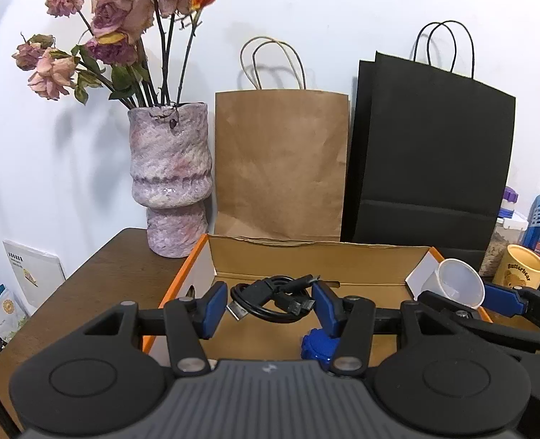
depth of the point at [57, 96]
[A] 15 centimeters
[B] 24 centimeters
[B] 24 centimeters
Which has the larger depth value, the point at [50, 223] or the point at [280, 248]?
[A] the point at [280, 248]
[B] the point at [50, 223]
[B] the point at [50, 223]
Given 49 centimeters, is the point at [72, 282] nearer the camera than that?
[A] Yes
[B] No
[A] Yes
